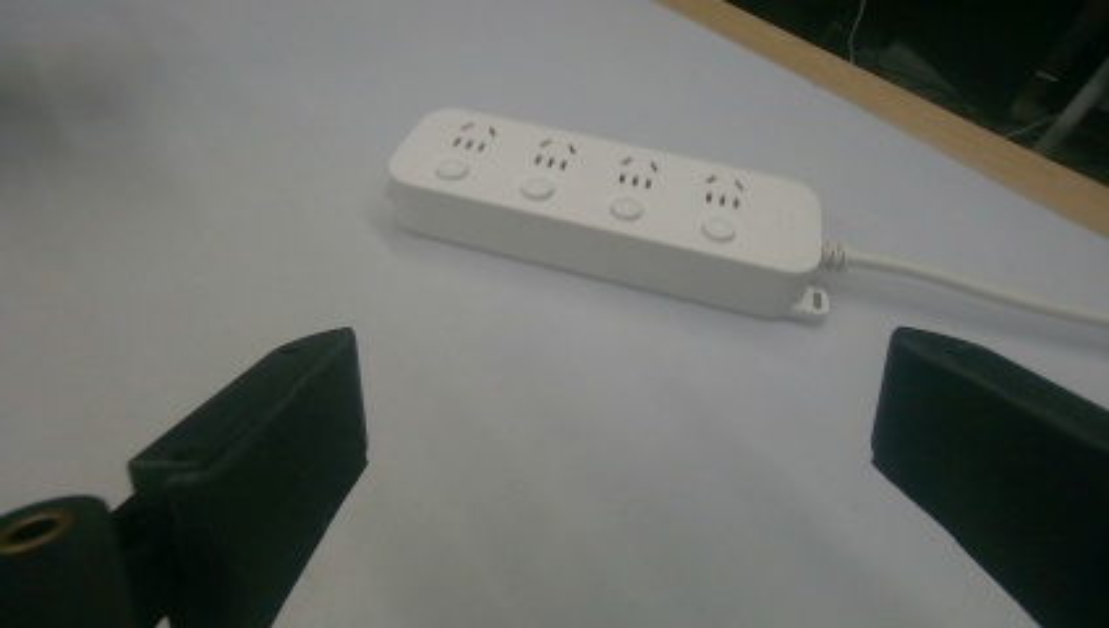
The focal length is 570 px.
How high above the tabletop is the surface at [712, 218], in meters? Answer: 0.033
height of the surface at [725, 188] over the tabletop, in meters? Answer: 0.032
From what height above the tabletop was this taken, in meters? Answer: 0.197
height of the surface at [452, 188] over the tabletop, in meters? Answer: 0.032
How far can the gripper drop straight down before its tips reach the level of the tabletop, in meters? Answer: 0.107
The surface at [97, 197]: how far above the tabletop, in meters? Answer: 0.000
